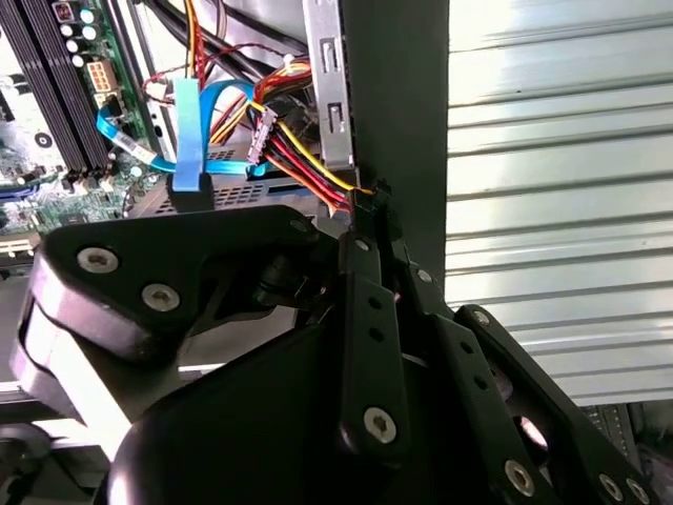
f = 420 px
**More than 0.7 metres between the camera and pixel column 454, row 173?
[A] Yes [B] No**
B

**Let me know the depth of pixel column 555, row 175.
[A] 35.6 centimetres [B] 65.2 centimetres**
A

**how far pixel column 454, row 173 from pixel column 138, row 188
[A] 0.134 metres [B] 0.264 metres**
B

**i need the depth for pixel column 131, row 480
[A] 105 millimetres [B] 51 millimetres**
B

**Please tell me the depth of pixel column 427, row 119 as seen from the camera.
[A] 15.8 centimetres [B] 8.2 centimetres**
A

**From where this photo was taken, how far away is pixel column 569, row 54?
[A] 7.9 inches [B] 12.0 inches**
B

